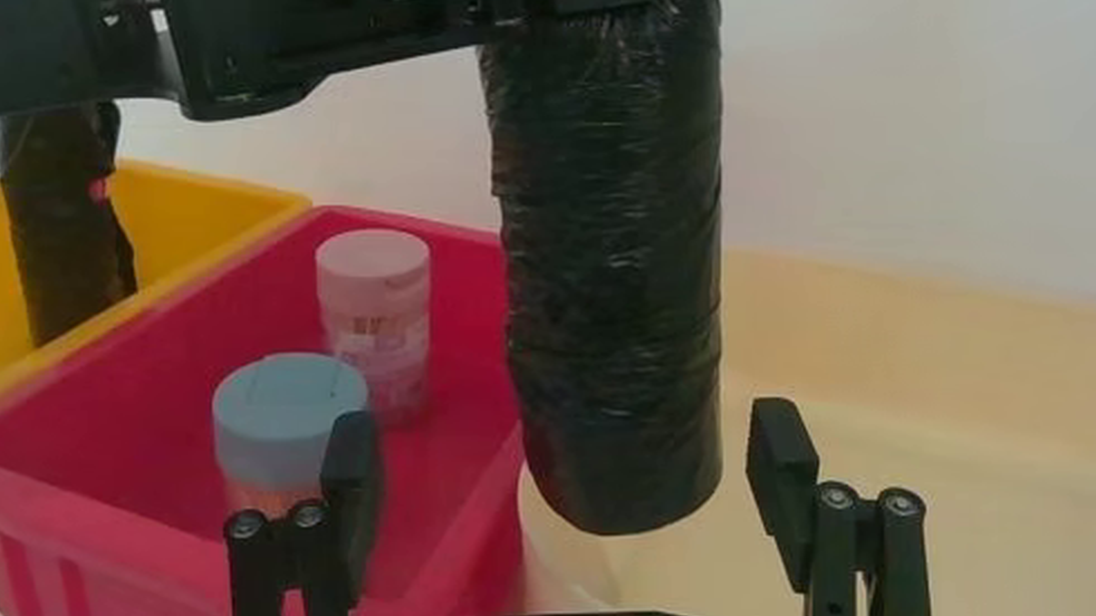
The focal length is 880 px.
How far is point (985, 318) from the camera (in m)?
0.41
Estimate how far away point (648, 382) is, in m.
0.18
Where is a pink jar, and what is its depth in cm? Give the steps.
Pixel: (376, 280)
Endpoints: (324, 326), (427, 326)
Size in the image = 427 - 324 = 103 px
Physical size ≈ 4.5 cm
Depth = focal length · physical size / size in the image = 880 · 4.5 / 103 = 38.4 cm
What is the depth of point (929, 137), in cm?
44.0
